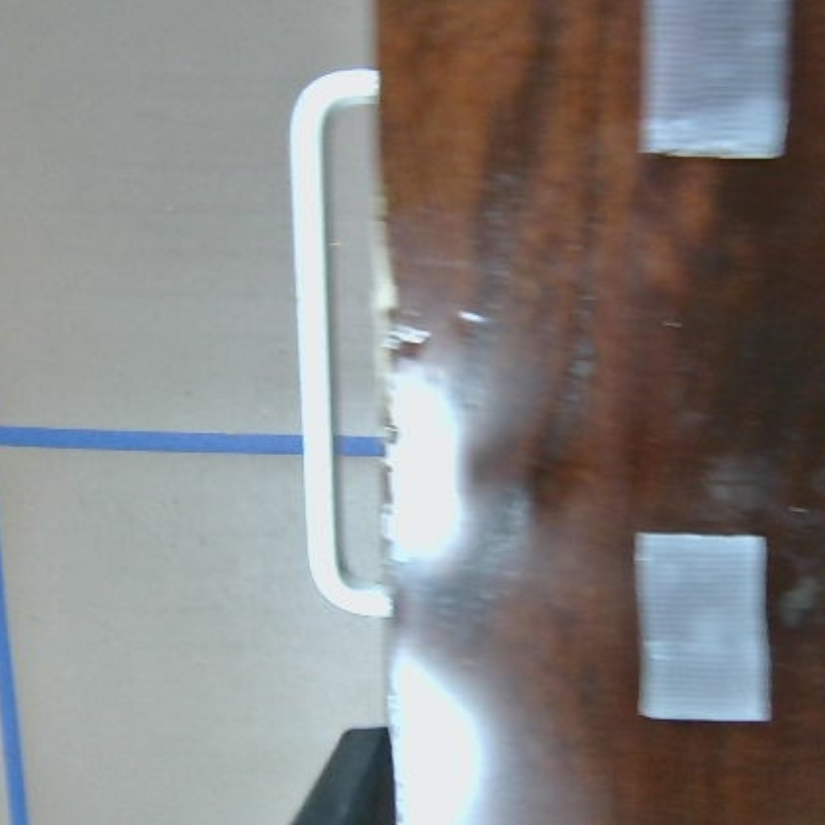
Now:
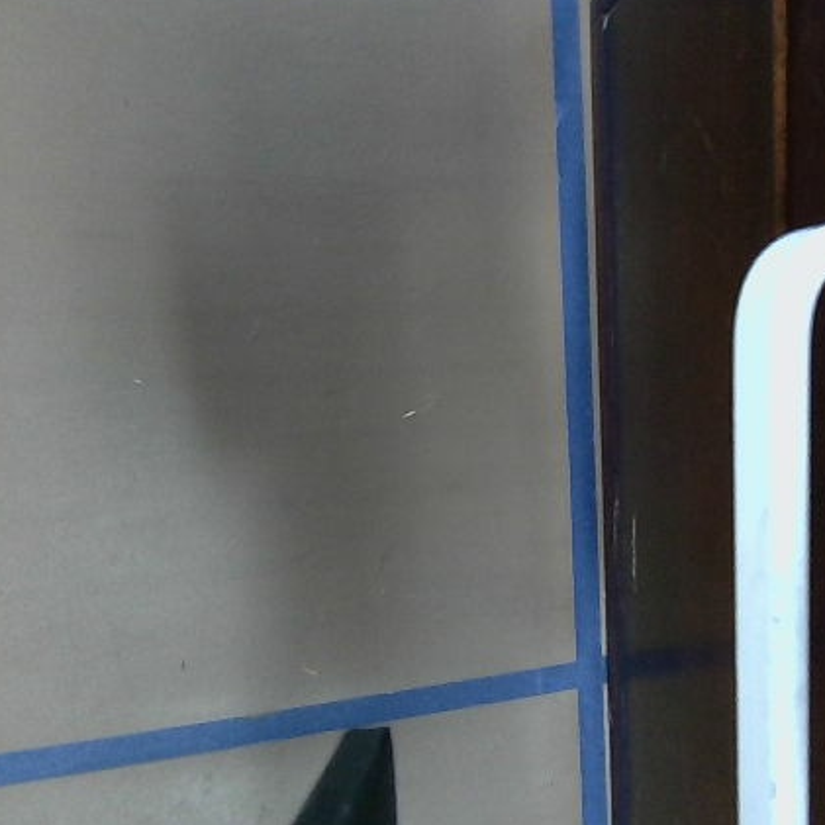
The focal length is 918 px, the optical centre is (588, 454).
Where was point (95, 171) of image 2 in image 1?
[152, 63]
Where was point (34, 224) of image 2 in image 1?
[118, 94]
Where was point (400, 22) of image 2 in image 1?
out of view
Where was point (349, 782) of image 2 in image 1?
on the gripper
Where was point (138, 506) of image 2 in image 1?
[165, 275]
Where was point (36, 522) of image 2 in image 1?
[110, 277]
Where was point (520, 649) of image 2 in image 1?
hidden
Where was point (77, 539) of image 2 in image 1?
[131, 291]
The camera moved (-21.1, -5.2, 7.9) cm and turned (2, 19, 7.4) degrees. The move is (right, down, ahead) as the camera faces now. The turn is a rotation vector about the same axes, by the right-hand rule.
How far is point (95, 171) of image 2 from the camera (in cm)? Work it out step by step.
Same point in image 1: (152, 63)
Lens distortion: small
With the camera's turn undone = (152, 63) rotated by (-2, -19, -7.4) degrees = (-363, 97)
Parallax in x = -363 - 95 = -458 px
Pixels from centre = -363 - 588 = -951 px
Depth = (focal length * move right - pixels from centre * move ahead) / parallax = (918 * (-21.1) - (-951) * 7.9) / (-458) = (-19369.8 - (-7512.9)) / (-458) = -11856.9 / (-458) = 25.9 cm
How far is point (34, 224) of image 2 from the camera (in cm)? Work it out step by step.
Same point in image 1: (118, 94)
Lens distortion: small
With the camera's turn undone = (118, 94) rotated by (-2, -19, -7.4) degrees = (-414, 136)
Parallax in x = -414 - 34 = -448 px
Pixels from centre = -414 - 588 = -1002 px
Depth = (focal length * move right - pixels from centre * move ahead) / parallax = (918 * (-21.1) - (-1002) * 7.9) / (-448) = (-19369.8 - (-7915.8)) / (-448) = -11454 / (-448) = 25.6 cm
